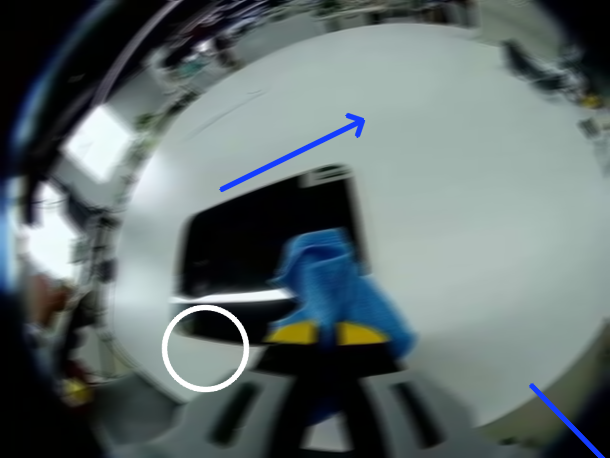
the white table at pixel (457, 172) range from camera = 5.6 inches
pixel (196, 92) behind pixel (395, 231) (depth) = 53.4 inches
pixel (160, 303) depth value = 8.2 inches
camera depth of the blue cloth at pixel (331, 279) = 4.0 inches
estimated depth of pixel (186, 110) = 28.8 inches
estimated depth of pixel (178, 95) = 90.7 inches
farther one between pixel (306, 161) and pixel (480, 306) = Pixel (306, 161)
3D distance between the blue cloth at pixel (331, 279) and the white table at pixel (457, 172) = 5.9 inches
